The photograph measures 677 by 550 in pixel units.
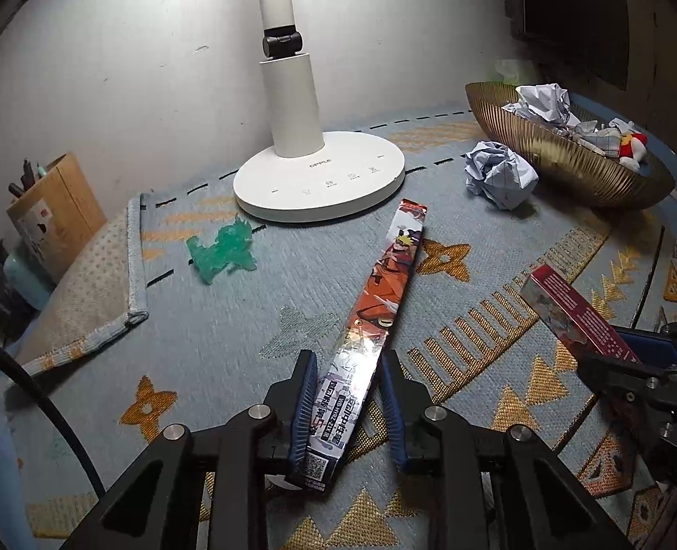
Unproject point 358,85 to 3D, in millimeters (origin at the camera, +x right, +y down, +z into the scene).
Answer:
(24, -245, 309)

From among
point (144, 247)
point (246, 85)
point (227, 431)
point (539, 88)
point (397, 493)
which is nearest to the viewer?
point (227, 431)

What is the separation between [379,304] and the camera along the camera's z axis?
13.4cm

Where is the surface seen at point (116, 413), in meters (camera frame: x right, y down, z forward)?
(-0.135, 0.082, 0.117)

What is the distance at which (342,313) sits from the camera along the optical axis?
0.500ft

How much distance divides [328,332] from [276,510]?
93 mm

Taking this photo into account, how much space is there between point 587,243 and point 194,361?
296mm

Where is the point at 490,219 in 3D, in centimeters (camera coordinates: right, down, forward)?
(11.6, -4.3, 19.4)

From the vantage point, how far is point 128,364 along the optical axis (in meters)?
0.141

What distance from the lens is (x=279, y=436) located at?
0.072m

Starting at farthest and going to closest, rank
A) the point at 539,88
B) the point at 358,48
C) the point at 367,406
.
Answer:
1. the point at 358,48
2. the point at 539,88
3. the point at 367,406

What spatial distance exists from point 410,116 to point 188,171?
31.1cm

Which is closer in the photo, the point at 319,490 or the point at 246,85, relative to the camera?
the point at 319,490

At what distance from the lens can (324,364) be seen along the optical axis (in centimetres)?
13.4

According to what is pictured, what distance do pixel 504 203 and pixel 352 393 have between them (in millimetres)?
187

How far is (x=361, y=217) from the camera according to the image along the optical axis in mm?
209

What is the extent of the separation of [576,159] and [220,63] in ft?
1.106

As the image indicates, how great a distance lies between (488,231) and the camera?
185 millimetres

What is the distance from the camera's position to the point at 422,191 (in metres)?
0.226

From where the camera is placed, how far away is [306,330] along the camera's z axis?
148 millimetres

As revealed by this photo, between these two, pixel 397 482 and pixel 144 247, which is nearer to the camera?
pixel 397 482

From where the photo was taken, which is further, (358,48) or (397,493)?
(358,48)

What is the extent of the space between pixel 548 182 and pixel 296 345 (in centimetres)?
25.1
